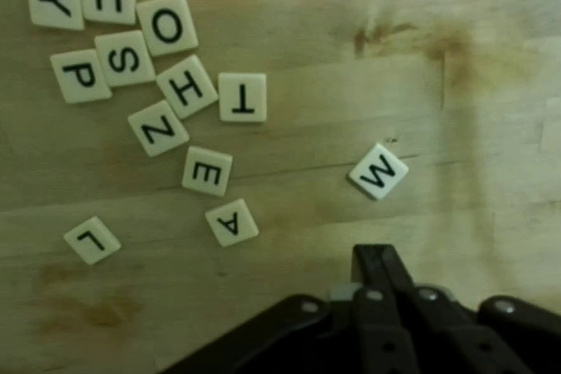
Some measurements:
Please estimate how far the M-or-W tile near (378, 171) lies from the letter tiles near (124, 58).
They're about 11.1 cm apart.
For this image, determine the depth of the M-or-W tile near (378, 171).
19.8 cm or so.
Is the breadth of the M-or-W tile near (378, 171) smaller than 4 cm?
Yes.
